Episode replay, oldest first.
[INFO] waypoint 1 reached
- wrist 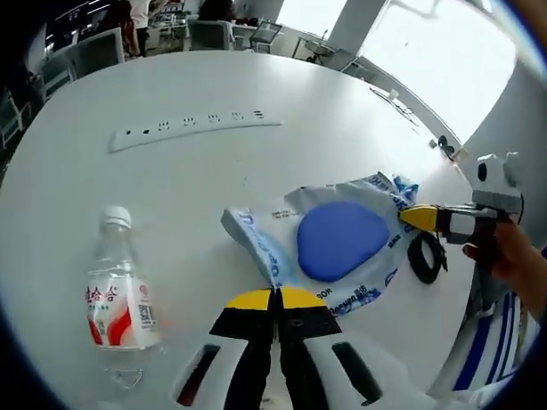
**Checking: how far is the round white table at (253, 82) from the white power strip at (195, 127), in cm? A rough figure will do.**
26 centimetres.

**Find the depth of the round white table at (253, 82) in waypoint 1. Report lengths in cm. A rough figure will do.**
41 centimetres.

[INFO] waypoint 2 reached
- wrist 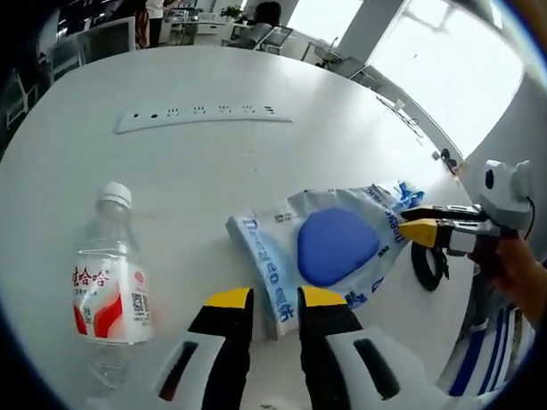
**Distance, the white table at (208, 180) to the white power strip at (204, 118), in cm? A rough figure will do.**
12 centimetres.

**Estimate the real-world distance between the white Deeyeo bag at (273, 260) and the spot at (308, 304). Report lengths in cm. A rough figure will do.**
6 centimetres.

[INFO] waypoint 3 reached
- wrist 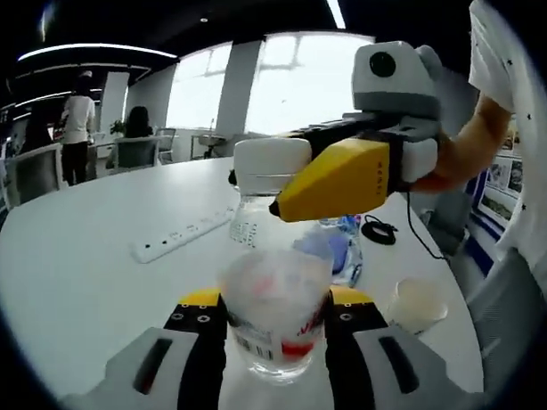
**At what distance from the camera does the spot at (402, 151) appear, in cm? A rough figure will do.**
7 centimetres.

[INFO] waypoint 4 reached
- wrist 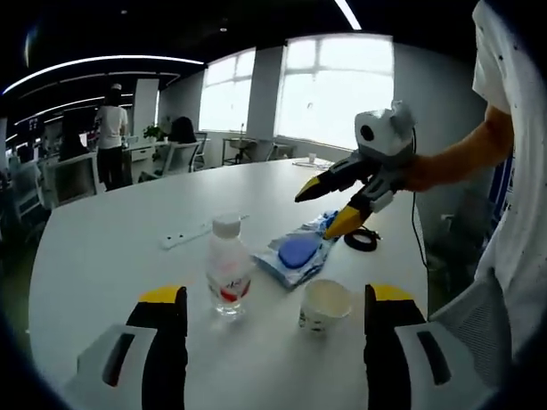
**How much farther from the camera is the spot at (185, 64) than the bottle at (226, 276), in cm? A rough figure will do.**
332 centimetres.

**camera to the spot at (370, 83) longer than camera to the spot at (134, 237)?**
Yes.

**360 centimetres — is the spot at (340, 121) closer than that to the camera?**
Yes.

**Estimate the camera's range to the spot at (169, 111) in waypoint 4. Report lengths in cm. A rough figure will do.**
486 centimetres.

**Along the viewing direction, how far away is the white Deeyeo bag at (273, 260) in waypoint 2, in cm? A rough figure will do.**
15 centimetres.

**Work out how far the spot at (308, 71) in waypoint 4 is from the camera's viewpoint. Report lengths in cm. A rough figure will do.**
232 centimetres.

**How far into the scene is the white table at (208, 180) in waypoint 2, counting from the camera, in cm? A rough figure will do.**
19 centimetres.

